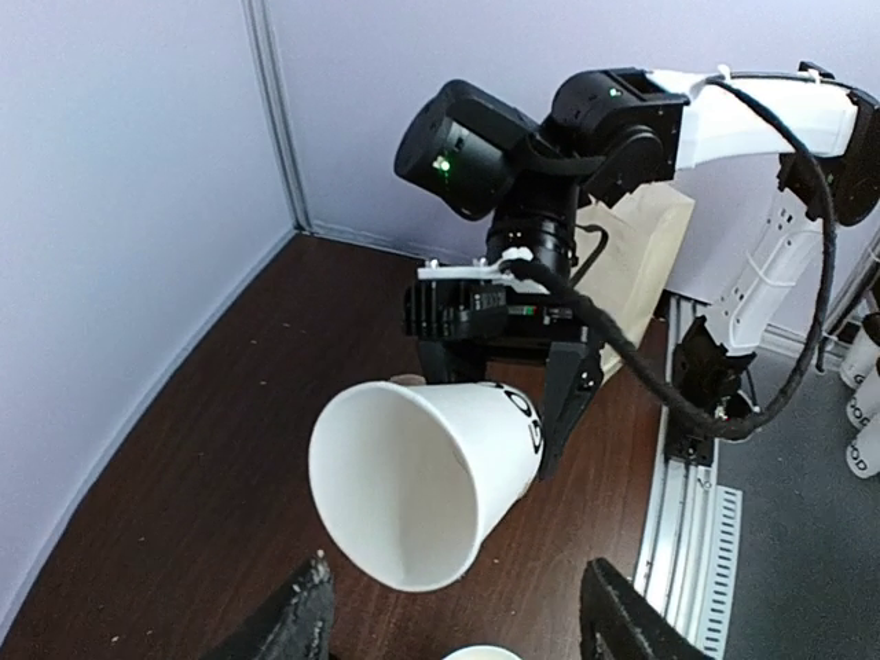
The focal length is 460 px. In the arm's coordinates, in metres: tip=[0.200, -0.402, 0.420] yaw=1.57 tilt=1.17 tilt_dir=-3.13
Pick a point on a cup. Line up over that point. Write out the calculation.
Cup: pixel (417, 468)
Going straight down, the gripper lands: below the picture
Error right in the picture ≈ -0.019 m
Error up in the picture ≈ 0.071 m
Picture right, in the arm's axes = (cos(yaw), sin(yaw)) = (cos(1.57), sin(1.57)) = (0.001, 1.000)
Picture up, in the arm's axes = (-sin(yaw), cos(yaw)) = (-1.000, 0.001)
Move = error right × picture right + error up × picture up = -0.019 × (0.001, 1.000) + 0.071 × (-1.000, 0.001) = (-0.071, -0.019) m
New position = tip + move = (0.200, -0.402) + (-0.071, -0.019) = (0.129, -0.421) m
Length of the move = √((-0.071)² + (-0.019)²) = 0.073 m
Already lined up (within 0.02 m)? 0.073 ≥ 0.02, so no
